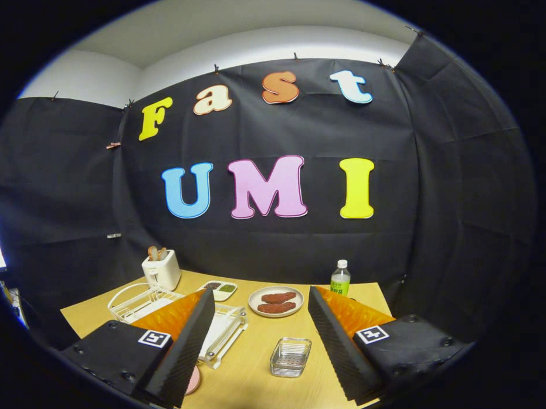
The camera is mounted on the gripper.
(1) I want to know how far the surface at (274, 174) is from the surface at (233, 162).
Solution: Somewhere around 8.1 in.
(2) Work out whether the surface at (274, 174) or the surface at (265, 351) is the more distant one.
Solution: The surface at (274, 174) lies farther out.
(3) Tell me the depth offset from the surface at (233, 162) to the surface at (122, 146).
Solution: Approximately 5.6 in.
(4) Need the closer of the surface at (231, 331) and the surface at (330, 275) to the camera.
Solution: The surface at (231, 331) sits closer.
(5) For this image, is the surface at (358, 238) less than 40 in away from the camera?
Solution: yes
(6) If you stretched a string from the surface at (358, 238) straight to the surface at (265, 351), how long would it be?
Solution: Approximately 26.7 in.
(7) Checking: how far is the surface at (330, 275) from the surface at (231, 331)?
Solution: Estimated: 22.6 in.
